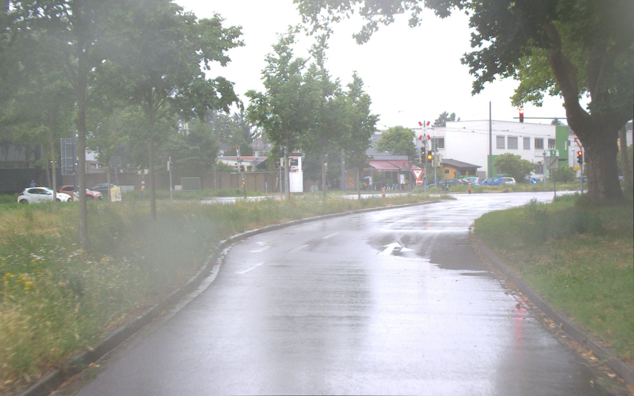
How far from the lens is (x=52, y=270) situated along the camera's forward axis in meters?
12.1

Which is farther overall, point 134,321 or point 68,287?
point 134,321

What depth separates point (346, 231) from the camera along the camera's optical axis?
32.2 metres

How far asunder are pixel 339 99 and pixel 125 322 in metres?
39.0

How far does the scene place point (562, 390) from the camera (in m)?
8.40

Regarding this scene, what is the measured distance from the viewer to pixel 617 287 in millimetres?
13666

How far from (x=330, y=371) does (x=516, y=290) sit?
24.2 ft

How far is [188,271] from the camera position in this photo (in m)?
16.3

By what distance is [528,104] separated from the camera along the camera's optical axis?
61.6 meters

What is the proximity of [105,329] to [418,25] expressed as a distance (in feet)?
82.6

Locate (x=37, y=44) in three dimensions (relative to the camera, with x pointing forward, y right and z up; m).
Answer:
(16.71, -4.09, 2.20)

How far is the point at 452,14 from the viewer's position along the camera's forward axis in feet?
74.0

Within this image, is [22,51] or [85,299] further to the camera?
[22,51]

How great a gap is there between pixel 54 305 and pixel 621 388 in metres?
4.54

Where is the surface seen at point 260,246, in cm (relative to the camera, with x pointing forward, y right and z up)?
(2561, -124, -117)

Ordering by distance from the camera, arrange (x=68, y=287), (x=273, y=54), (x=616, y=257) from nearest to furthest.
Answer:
(x=68, y=287) < (x=616, y=257) < (x=273, y=54)

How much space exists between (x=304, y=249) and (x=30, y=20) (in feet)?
31.6

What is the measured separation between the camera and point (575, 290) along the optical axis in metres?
14.2

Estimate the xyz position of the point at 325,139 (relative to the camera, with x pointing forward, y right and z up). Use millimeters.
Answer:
(50183, 461, 2422)

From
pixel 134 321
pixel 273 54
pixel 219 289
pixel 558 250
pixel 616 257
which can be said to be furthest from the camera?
pixel 273 54

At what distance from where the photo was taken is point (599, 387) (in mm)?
8420

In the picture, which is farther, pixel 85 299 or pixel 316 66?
pixel 316 66

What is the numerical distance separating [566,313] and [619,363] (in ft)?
10.2
